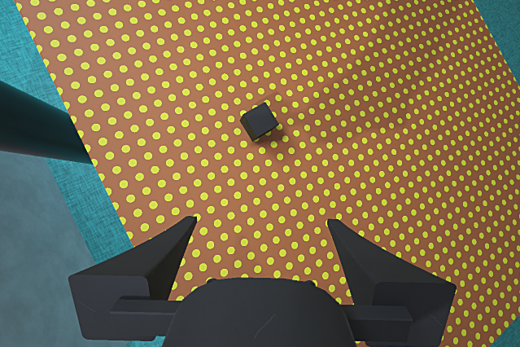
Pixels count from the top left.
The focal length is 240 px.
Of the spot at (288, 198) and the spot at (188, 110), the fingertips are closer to the spot at (288, 198).
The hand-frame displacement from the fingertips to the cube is 0.1 in left, 2.0 in up and 3.5 in forward.
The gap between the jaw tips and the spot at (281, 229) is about 3.8 in.
